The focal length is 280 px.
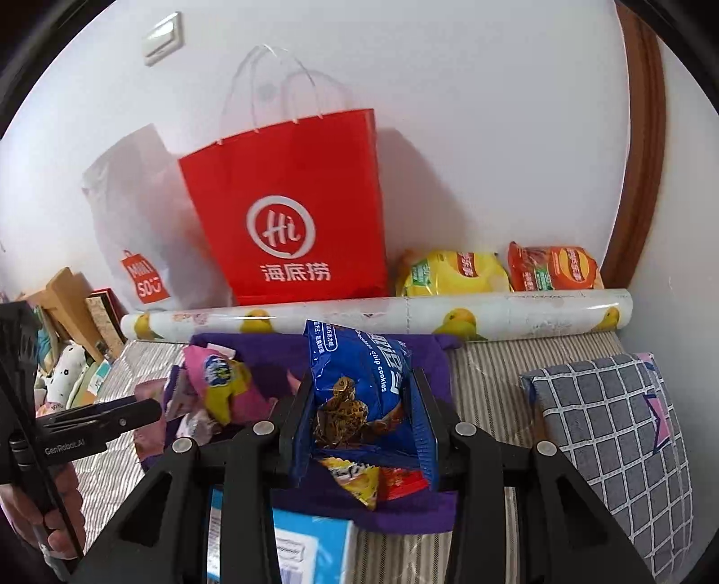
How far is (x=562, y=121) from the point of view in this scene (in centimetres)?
27.0

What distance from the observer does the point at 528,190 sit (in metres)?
0.357

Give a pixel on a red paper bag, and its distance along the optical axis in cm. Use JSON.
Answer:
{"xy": [287, 215], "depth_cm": 28.9}

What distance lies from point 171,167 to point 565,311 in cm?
57.1

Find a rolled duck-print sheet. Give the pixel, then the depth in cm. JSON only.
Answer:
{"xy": [494, 314], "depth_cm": 30.1}

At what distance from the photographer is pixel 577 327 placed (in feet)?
0.973

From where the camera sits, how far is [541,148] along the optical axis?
30.9 centimetres

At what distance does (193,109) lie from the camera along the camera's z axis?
291 millimetres

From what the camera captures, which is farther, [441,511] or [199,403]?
[199,403]

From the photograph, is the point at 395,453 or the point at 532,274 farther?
the point at 532,274

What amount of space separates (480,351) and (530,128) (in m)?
0.339

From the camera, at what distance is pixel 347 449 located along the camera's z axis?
0.300 ft

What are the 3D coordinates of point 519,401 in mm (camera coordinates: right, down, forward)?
(180, 112, 274)

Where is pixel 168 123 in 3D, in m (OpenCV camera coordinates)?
(-0.330, -0.306, 0.299)

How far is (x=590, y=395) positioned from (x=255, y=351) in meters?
0.418

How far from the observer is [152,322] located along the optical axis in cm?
35.9

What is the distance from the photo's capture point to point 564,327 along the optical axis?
11.80 inches

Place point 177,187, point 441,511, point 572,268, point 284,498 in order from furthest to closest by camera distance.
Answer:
1. point 572,268
2. point 177,187
3. point 284,498
4. point 441,511

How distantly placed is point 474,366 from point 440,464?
0.933 feet

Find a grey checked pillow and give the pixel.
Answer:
[606, 431]
